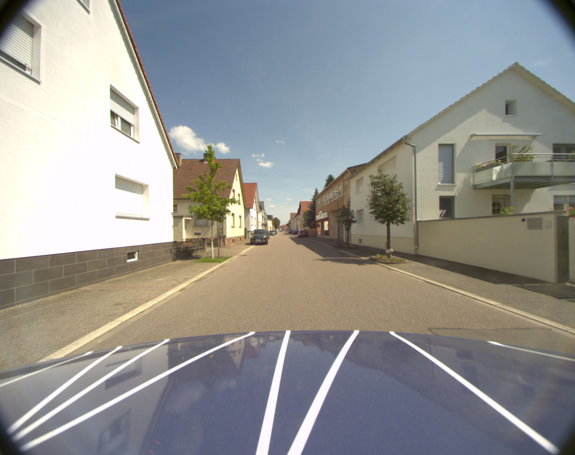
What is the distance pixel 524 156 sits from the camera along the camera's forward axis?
355 inches

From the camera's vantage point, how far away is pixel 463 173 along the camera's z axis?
10.8 m

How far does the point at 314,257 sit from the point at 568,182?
12.0 metres

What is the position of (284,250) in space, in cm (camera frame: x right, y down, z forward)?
(-31, 164, 1646)

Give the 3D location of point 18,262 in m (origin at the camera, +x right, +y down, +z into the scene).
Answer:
(-5.50, 0.67, 4.11)

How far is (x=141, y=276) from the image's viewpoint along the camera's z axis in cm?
742

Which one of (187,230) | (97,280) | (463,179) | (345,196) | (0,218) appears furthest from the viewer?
(345,196)

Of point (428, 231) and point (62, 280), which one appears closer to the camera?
point (62, 280)

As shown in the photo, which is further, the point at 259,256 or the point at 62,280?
the point at 259,256

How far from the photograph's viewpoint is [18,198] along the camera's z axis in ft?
13.5

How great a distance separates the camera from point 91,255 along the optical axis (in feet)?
18.6

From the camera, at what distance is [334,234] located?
1147 inches

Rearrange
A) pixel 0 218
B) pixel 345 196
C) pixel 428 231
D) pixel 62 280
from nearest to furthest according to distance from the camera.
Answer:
pixel 0 218 → pixel 62 280 → pixel 428 231 → pixel 345 196

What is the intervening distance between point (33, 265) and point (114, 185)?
3.32 m

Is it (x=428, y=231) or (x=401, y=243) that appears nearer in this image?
(x=428, y=231)

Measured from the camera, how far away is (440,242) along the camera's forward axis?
355 inches

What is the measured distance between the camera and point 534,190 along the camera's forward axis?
10.9 metres

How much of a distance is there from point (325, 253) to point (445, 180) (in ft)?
26.1

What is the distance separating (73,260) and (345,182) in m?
21.5

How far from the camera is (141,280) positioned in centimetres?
695

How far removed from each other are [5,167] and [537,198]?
2025 centimetres

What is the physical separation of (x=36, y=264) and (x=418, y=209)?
45.9 feet

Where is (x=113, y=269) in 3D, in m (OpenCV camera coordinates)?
(-5.54, 1.25, 6.39)
